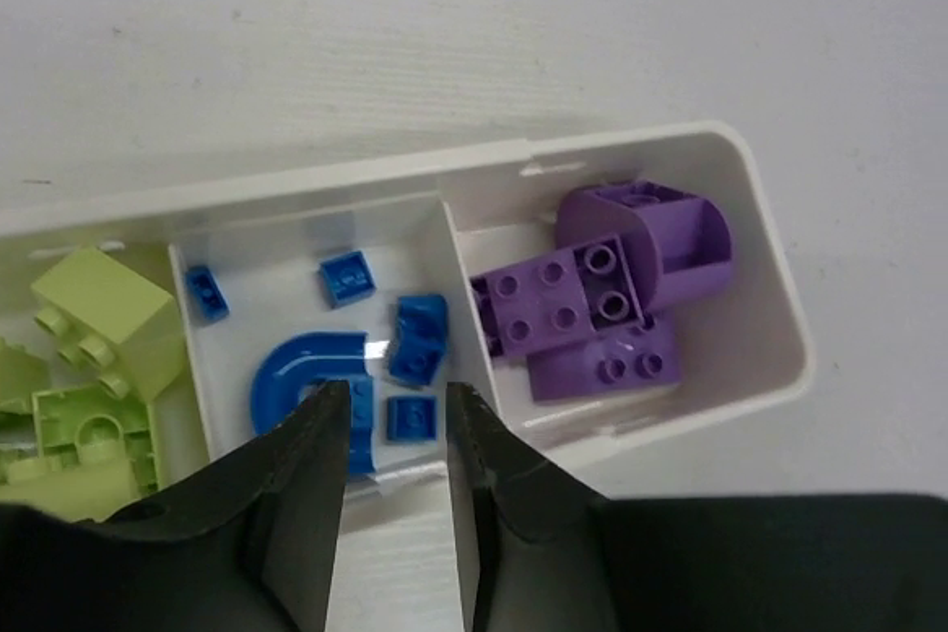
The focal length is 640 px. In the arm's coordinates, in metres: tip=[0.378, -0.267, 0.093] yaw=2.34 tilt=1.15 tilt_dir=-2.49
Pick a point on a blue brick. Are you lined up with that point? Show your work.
Blue brick: at (347, 275)
Where the gripper would land if it went straight down: (368, 418)
Error right in the image ≈ -0.007 m
Error up in the image ≈ 0.052 m
Image right, in the arm's axes = (cos(yaw), sin(yaw)) = (cos(2.34), sin(2.34)) = (-0.696, 0.718)
Image up, in the arm's axes = (-sin(yaw), cos(yaw)) = (-0.718, -0.696)
Move = error right × image right + error up × image up = -0.007 × (-0.696, 0.718) + 0.052 × (-0.718, -0.696) = (-0.032, -0.041) m
Target = tip + move = (0.378, -0.267) + (-0.032, -0.041) = (0.346, -0.308) m
Distance to move = √((-0.032)² + (-0.041)²) = 0.052 m
Lined up (within 0.02 m)? 0.052 ≥ 0.02, so no
